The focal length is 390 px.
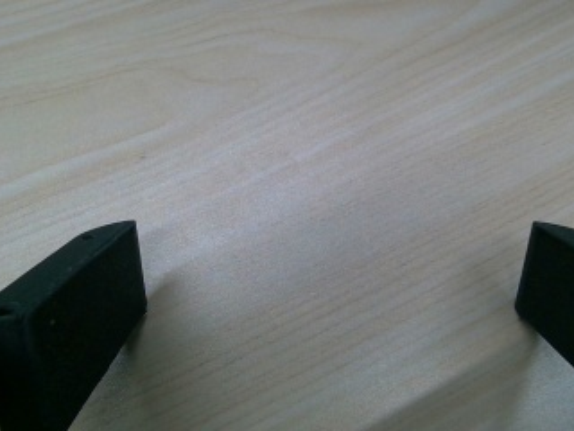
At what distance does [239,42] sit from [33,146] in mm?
101

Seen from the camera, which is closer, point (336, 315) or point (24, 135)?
point (336, 315)

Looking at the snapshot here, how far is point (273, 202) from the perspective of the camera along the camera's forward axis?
0.15 meters

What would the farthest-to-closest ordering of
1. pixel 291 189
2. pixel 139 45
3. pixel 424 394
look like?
pixel 139 45, pixel 291 189, pixel 424 394

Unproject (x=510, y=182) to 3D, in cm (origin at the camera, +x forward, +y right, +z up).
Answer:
(14.8, 8.6, 1.3)

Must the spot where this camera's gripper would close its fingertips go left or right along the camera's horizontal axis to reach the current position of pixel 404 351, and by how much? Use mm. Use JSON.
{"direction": "right", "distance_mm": 25}

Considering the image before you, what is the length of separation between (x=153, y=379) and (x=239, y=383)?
27mm

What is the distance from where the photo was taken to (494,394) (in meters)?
0.12

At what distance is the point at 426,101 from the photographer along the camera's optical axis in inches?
6.60

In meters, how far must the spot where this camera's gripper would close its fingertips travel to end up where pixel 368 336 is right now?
0.04

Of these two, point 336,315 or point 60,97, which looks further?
point 60,97

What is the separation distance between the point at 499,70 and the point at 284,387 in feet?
0.54

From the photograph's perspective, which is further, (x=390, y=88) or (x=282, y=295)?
(x=390, y=88)

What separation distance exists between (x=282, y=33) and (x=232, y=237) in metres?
0.11

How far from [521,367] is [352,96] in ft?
0.39

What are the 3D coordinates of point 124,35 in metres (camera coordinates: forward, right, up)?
(0.189, -0.078, 0.087)

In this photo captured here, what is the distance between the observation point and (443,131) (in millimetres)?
160

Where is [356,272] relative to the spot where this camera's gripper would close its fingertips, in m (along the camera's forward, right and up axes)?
(0.020, 0.012, -0.012)

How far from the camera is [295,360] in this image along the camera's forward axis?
12.1 cm

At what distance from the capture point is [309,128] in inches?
6.36

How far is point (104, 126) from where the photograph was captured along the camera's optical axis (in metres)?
0.16

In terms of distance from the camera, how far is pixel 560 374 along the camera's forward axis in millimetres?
117

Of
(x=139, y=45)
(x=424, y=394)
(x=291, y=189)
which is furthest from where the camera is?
(x=139, y=45)

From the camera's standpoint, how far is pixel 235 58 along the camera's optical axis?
18.1cm

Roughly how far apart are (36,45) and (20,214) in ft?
0.29

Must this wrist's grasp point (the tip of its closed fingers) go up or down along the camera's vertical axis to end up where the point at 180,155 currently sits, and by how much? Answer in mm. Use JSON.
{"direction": "up", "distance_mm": 32}

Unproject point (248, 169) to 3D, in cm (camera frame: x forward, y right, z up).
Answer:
(15.3, -1.5, 1.8)
